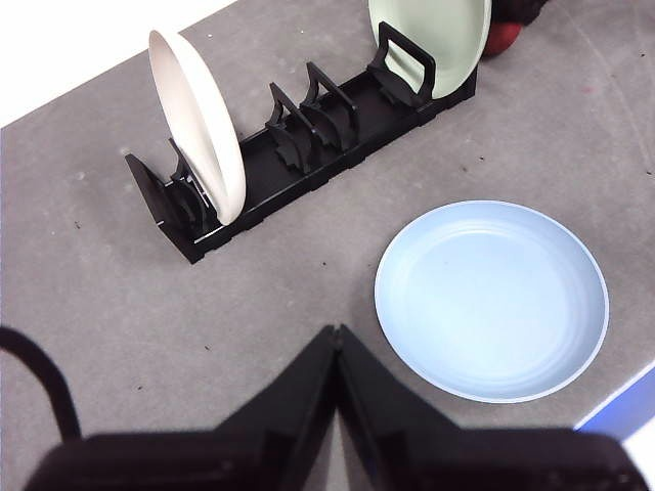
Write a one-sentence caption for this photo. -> A pale blue plate lies on a grey surface near a black rack holding two other plates.
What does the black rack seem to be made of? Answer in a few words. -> Black plastic, it seems
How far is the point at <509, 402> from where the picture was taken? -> 37.5 centimeters
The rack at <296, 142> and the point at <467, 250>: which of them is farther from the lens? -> the rack at <296, 142>
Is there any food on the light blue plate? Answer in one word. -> No
